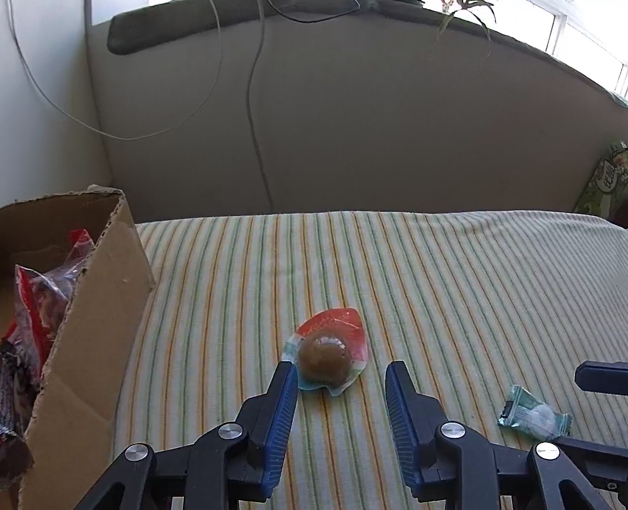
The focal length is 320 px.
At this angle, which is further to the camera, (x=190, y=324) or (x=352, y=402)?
(x=190, y=324)

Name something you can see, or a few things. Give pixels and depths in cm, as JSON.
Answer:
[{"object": "jelly", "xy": [326, 356], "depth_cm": 13.7}]

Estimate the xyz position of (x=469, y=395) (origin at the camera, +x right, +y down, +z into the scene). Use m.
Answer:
(0.078, 0.070, 0.137)

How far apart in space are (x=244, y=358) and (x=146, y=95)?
1.647ft

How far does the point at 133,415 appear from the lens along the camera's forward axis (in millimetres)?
121

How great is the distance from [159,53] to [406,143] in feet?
1.52

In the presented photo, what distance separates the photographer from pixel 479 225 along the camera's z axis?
23.6cm

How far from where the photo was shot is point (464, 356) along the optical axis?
154 mm

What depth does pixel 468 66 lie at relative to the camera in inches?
17.92

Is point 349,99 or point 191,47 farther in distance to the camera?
point 349,99

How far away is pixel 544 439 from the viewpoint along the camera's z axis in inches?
4.37

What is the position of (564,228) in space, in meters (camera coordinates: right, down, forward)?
(0.249, -0.034, 0.249)

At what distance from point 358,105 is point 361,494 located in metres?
0.53

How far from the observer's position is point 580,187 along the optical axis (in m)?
0.66

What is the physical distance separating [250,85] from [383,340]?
1.504 ft

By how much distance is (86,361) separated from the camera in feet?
0.32

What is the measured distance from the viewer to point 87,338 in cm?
10.1

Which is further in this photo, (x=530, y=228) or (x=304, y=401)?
(x=530, y=228)
